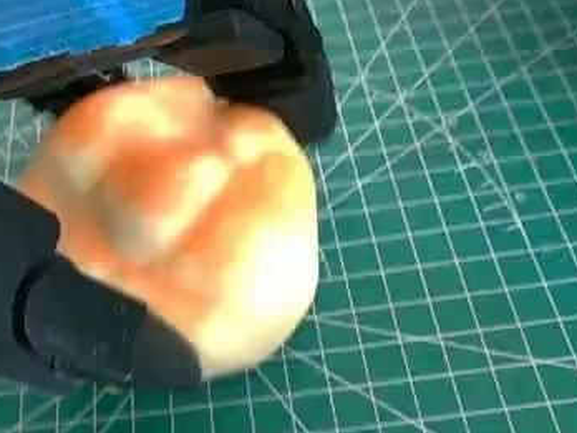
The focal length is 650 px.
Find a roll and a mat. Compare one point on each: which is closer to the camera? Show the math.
Roll: pixel (194, 218), depth: about 12.9 cm
Mat: pixel (501, 360), depth: about 15.1 cm
Compare the depths: 12.9 < 15.1
Answer: roll
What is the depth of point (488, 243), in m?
0.168
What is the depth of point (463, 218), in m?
0.173
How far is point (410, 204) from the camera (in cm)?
17.7
